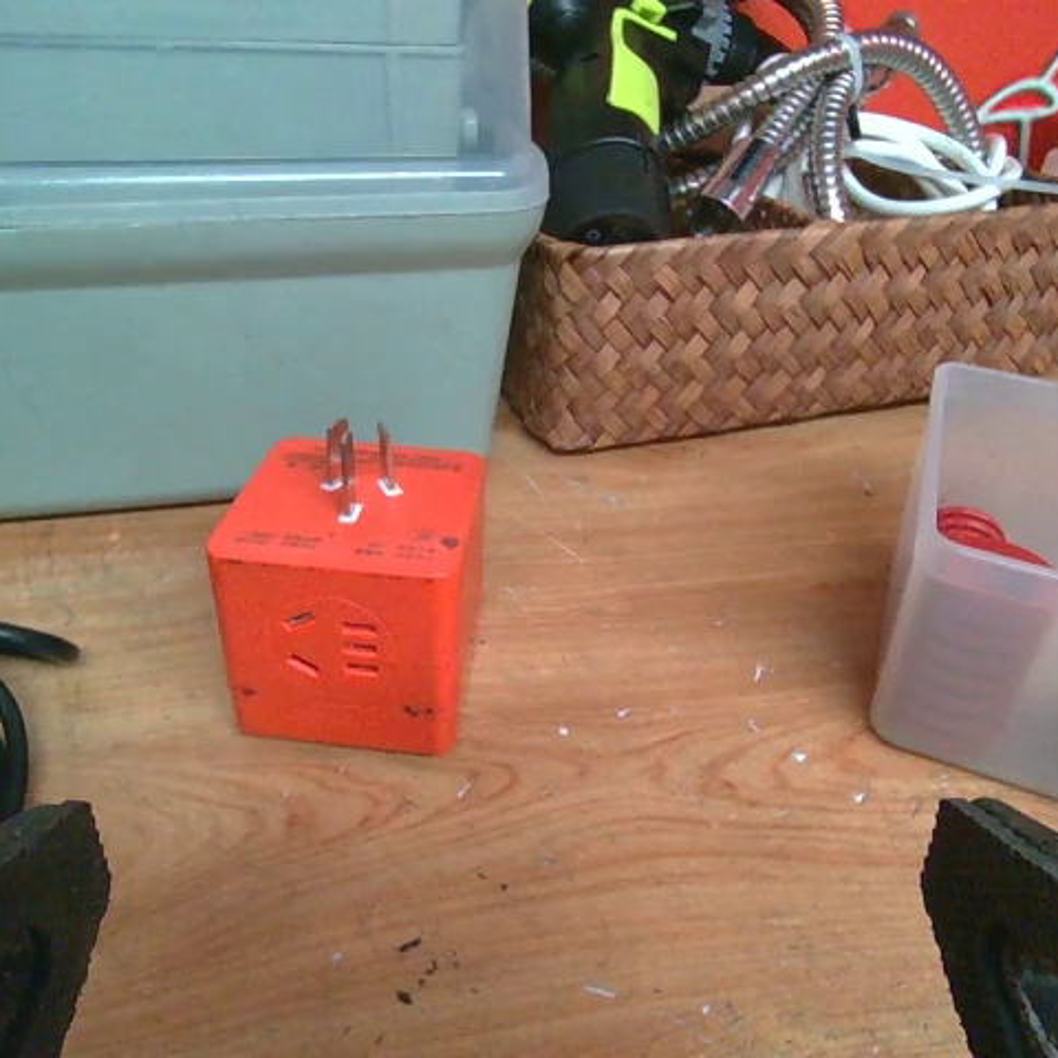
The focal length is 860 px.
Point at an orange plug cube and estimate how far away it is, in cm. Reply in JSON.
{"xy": [355, 598], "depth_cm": 19.7}
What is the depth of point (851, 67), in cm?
35.8
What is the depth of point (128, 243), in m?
0.236
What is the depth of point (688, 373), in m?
0.337
